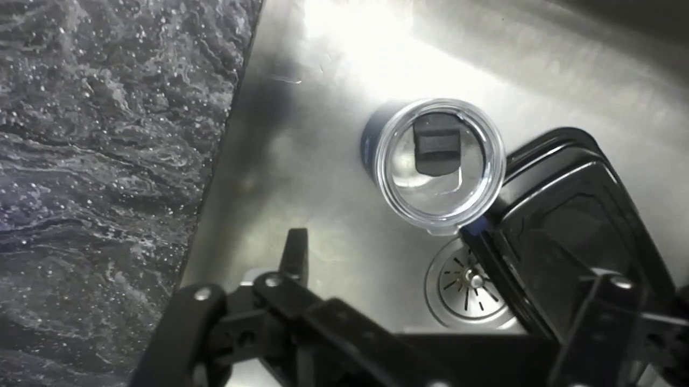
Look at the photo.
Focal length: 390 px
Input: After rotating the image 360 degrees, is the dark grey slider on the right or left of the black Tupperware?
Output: Left.
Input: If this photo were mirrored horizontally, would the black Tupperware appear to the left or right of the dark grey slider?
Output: Left.
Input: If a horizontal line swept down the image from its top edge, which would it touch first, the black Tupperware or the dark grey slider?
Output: The dark grey slider.
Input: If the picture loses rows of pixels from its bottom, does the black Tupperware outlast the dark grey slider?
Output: No.
